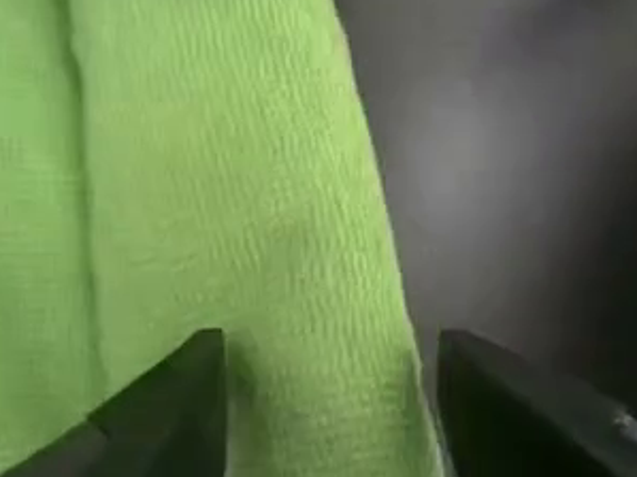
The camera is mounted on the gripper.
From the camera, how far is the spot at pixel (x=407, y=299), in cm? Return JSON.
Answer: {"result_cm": 19.2}
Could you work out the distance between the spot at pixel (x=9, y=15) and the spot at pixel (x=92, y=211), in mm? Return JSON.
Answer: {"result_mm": 43}
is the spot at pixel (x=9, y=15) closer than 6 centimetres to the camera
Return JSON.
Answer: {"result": false}
